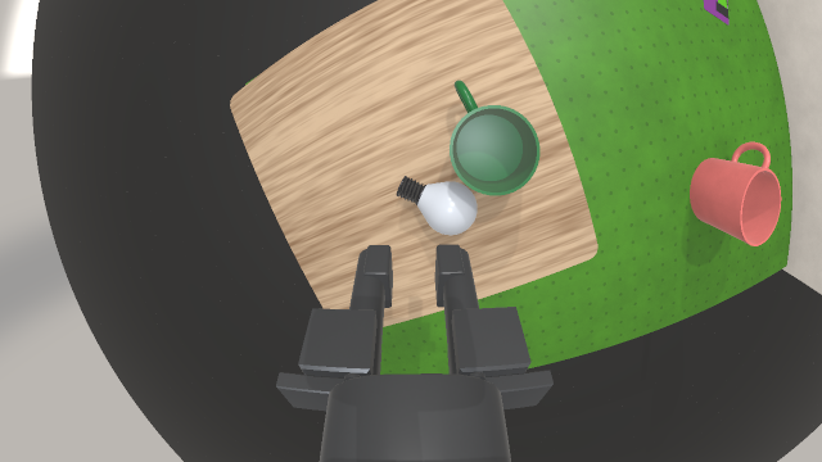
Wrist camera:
> Is the mug at (492, 146) sitting left or right of the fingertips?
right
> Which way should I jog the tool to line it up with the mug at (727, 191), left or right?
right
> How far forward, along the gripper's axis, is the spot at pixel (353, 266) from the tips of the jaws?
about 20.0 cm
> Estimate how far the bulb sits to the left or right of the gripper tips.
3.0 cm right
> How close are the fingertips to the spot at pixel (388, 132), distance-wise?
about 25.4 cm
> how much further does the gripper need to advance to be level with the mug at (727, 191)
about 10.1 cm
> gripper pushed 9 cm where it points... still short of the bulb?
yes
